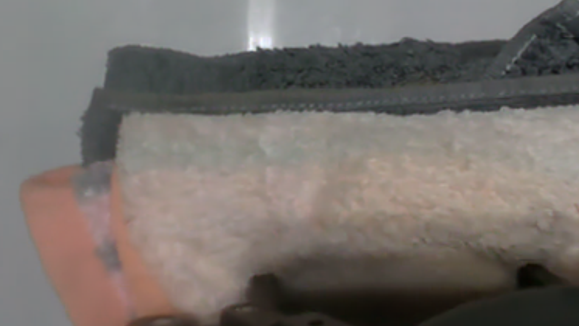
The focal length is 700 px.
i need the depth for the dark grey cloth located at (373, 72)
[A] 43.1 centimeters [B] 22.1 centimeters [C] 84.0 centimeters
[B]
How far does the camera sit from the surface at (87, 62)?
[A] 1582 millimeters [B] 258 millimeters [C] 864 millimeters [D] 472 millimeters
[B]
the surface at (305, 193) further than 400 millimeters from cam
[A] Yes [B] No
[B]
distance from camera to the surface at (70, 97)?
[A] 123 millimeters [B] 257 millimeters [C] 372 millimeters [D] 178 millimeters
[B]
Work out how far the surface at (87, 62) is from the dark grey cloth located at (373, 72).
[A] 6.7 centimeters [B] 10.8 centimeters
[B]
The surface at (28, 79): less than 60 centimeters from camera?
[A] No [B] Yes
[B]
